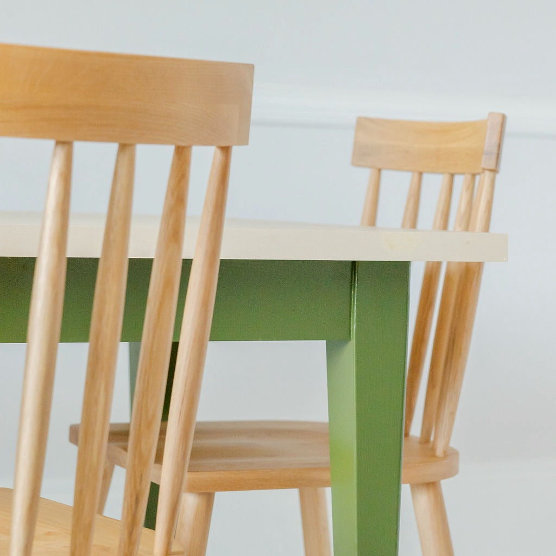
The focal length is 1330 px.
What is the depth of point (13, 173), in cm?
212.3
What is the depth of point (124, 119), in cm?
107.9
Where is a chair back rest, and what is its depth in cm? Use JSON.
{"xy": [460, 277], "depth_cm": 154.7}
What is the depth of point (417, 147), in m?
1.80
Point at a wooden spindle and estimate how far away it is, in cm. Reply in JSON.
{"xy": [462, 323], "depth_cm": 154.4}
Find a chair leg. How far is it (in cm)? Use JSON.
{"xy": [105, 486], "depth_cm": 166.7}
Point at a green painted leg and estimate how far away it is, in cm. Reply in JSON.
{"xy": [164, 415], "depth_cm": 170.1}
